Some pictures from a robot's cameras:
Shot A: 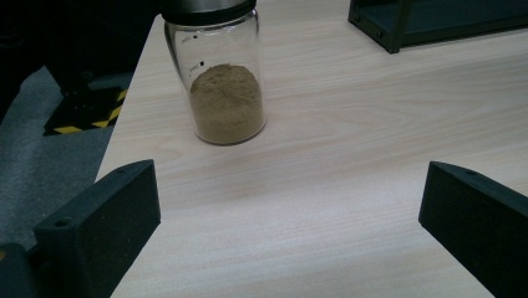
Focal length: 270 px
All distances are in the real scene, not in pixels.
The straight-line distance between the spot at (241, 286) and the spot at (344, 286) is 5.5cm.
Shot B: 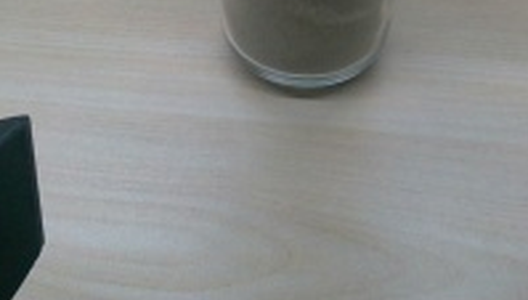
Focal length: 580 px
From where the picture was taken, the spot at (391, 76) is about 18.7cm away.
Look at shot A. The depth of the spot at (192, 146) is 22.5cm.
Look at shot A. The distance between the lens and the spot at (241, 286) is 14.7cm.
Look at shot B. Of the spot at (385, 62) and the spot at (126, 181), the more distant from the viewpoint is the spot at (385, 62).
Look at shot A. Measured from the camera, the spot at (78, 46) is 141.0cm away.
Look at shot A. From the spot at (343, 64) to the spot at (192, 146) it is 19.2cm.
